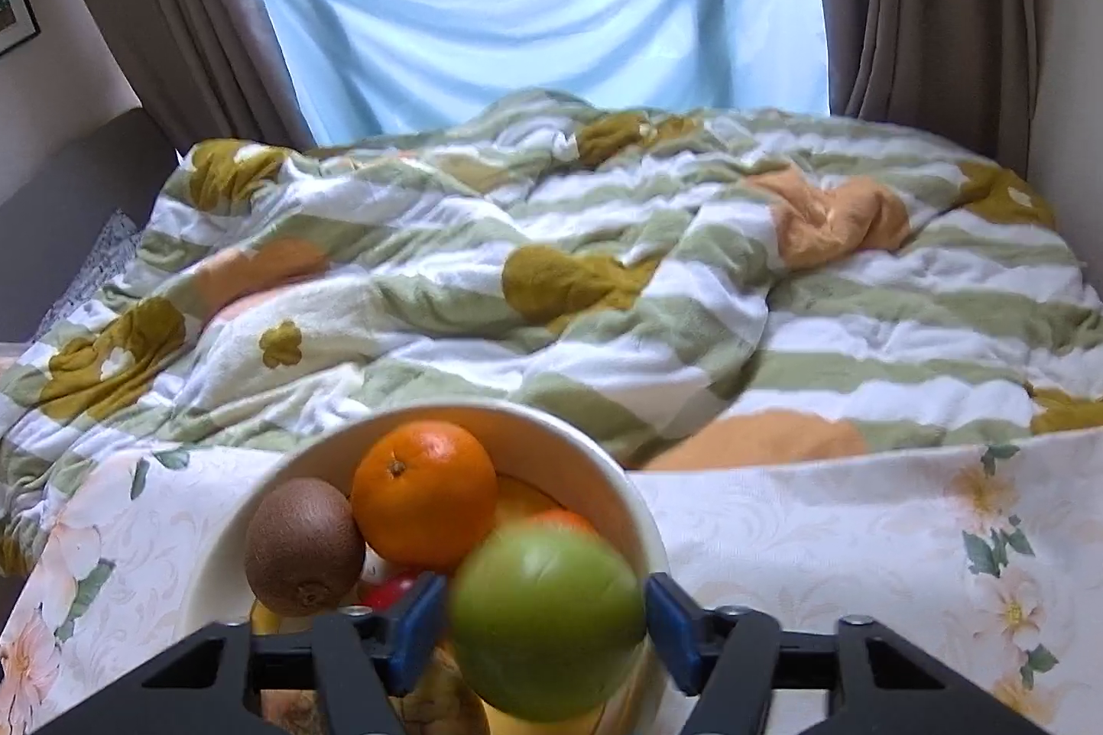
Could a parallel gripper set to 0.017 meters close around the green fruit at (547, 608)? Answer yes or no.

no

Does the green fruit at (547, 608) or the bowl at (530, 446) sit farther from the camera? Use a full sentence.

Of the two, the green fruit at (547, 608) and the bowl at (530, 446), the farther is the bowl.

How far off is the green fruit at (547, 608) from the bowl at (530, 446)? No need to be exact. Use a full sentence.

From the bowl at (530, 446) to the green fruit at (547, 608) it is 12 centimeters.

